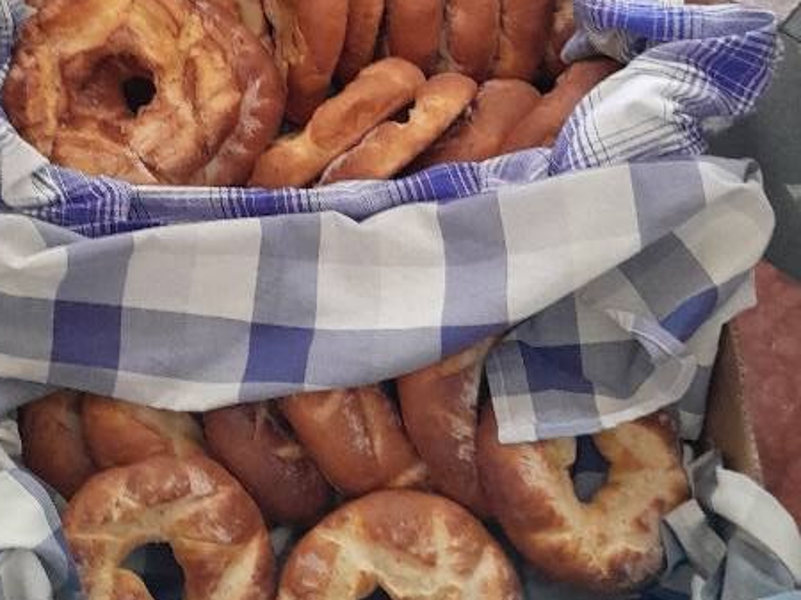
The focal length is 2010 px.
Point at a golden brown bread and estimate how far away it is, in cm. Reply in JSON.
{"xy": [180, 73], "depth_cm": 138.8}
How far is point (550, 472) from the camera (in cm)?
129.4
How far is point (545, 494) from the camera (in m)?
1.284
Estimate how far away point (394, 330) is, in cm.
128.6
